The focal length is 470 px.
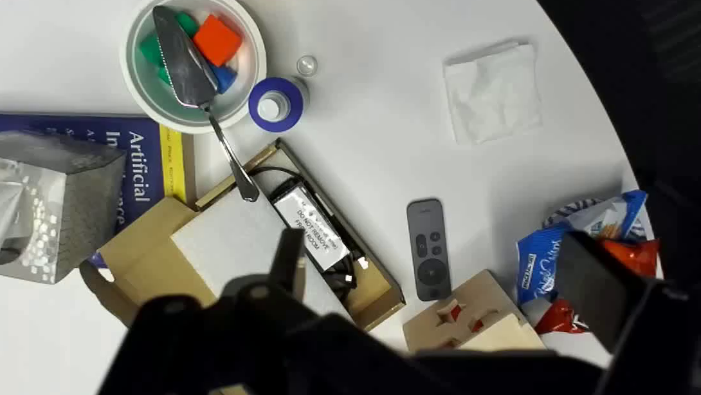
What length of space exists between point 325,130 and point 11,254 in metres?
0.355

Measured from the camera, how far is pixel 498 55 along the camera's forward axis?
55.7cm

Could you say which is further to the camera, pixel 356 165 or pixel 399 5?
pixel 356 165

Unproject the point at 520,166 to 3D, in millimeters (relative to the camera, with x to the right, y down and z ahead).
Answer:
(215, -39, 603)

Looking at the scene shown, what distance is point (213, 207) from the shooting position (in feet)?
1.790

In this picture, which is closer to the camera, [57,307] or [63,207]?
[63,207]

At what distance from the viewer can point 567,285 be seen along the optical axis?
0.506ft

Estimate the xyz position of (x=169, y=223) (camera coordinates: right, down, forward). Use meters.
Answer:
(-0.211, 0.030, 0.545)

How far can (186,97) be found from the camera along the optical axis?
20.54 inches

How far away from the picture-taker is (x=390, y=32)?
553mm

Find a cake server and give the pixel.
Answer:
(182, 56)

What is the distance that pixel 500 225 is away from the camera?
62.2 centimetres

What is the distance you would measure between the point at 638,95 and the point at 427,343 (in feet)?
3.573

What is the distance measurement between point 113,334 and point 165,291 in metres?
0.152

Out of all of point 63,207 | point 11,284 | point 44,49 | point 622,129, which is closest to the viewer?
point 63,207

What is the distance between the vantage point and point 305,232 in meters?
0.573

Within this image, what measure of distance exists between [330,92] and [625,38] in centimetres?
106.4

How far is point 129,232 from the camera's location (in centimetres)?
52.2
